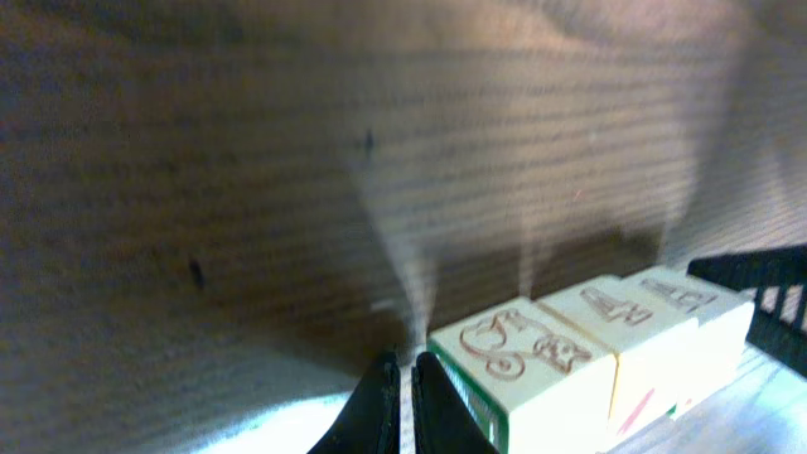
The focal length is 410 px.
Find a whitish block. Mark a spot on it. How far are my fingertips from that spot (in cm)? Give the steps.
Where the fingertips would meet: pixel (402, 372), depth ~ 9.5 cm
Whitish block: pixel (721, 308), depth ~ 11.2 cm
Ahead = object depth - fingertip depth = 11.2 - 9.5 = 1.7 cm
Right of the fingertips ~ 8.8 cm
Down from the fingertips ~ -1.1 cm
Straight-line distance = sqrt(ahead**2 + right**2 + down**2) = sqrt(1.7**2 + 8.8**2 + (-1.1)**2) = 9.0 cm
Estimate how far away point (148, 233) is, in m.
0.065
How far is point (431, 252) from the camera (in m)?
0.094
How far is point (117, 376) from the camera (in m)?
0.069
